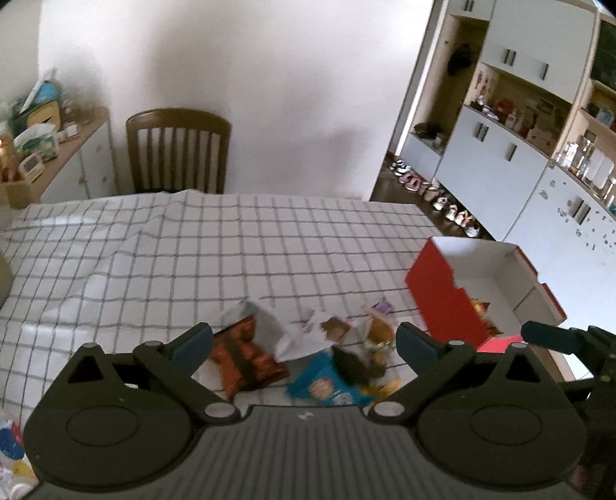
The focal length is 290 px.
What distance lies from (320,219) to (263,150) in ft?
2.336

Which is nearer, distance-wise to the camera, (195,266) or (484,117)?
(195,266)

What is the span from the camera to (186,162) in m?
1.045

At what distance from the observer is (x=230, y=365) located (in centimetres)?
28.9

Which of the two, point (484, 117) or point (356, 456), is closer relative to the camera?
point (356, 456)

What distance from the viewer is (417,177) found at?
8.410ft

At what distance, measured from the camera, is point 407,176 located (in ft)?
8.483

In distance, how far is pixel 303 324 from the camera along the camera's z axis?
402 mm

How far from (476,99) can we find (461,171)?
2.261 ft

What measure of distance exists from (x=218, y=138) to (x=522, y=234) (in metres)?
1.982

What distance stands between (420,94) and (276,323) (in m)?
2.933

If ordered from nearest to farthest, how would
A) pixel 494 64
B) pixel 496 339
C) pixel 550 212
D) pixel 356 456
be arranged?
pixel 356 456, pixel 496 339, pixel 550 212, pixel 494 64

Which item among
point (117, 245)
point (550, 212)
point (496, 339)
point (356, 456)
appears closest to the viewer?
point (356, 456)

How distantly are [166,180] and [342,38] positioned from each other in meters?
0.920

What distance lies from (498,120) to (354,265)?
228.6 centimetres

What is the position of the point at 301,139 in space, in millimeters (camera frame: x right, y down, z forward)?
(-19, -508, 1176)

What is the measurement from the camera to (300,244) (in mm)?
525

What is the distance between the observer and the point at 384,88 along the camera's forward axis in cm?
107.8

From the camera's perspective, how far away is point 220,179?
1.059 metres

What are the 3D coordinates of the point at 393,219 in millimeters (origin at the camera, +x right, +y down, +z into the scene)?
(208, -88, 661)

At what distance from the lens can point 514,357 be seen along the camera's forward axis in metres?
0.069

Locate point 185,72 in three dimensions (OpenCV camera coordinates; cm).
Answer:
(-43.9, -67.6, 83.0)

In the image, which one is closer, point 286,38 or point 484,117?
point 286,38
